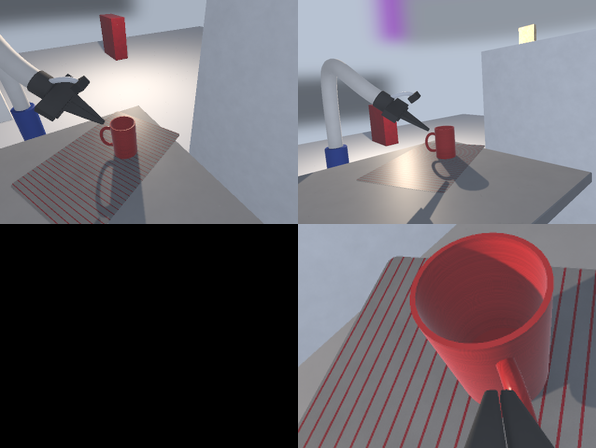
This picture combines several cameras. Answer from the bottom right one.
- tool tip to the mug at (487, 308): 4.3 inches
